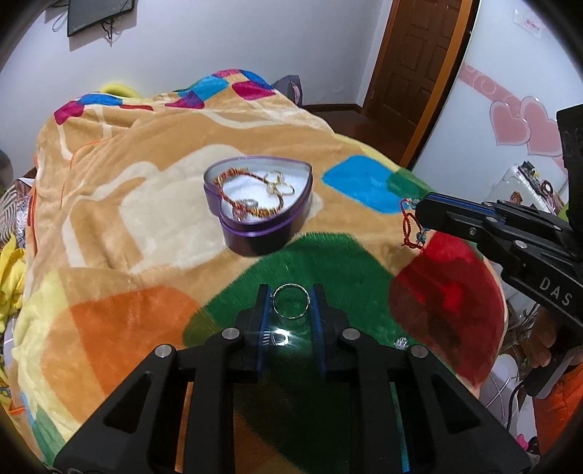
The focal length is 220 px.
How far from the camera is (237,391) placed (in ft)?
0.34

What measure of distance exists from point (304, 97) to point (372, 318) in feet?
6.20

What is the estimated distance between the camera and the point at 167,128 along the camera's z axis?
250 mm

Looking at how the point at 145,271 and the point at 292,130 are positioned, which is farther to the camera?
the point at 292,130

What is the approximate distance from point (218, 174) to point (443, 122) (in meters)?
1.17

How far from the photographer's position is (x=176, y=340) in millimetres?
117

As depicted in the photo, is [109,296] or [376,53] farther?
[376,53]

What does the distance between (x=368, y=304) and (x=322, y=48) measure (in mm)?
1877

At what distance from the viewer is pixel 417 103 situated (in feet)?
4.45

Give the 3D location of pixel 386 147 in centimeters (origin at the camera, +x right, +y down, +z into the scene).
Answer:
(75.1, -69.6, 157.7)

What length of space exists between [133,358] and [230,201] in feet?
0.42

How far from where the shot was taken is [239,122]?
0.975 ft

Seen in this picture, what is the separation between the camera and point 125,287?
0.429ft

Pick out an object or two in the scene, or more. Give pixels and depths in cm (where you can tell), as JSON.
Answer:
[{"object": "braided red-gold bracelet", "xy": [233, 197]}, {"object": "blanket", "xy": [109, 218], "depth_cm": 17.1}, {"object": "thin silver hoop", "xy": [277, 307]}, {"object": "small sparkly stud", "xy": [401, 342], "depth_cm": 13.4}, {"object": "purple heart-shaped tin", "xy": [262, 233], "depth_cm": 15.8}]

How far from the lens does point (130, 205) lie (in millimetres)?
188

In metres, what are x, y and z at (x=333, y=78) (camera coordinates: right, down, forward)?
(0.365, -1.352, 1.567)

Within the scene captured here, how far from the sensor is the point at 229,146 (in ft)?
0.86

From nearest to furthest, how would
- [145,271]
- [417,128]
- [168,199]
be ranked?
1. [145,271]
2. [168,199]
3. [417,128]
